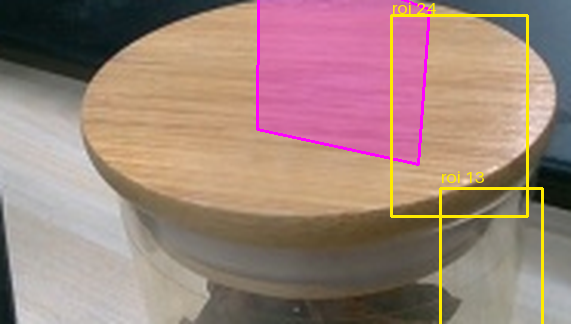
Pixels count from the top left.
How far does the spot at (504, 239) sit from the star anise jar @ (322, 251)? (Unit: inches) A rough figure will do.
About 1 inch.

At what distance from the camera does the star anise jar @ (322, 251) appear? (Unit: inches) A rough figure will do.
About 3 inches.

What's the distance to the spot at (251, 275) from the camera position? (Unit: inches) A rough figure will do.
About 3 inches.

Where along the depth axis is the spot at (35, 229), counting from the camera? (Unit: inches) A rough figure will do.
About 8 inches.

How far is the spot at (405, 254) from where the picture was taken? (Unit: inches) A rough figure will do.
About 3 inches.

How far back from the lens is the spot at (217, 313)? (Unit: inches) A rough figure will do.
About 4 inches.

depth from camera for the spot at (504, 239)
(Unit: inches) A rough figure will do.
About 4 inches.

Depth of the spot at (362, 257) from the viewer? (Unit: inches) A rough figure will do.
About 3 inches.

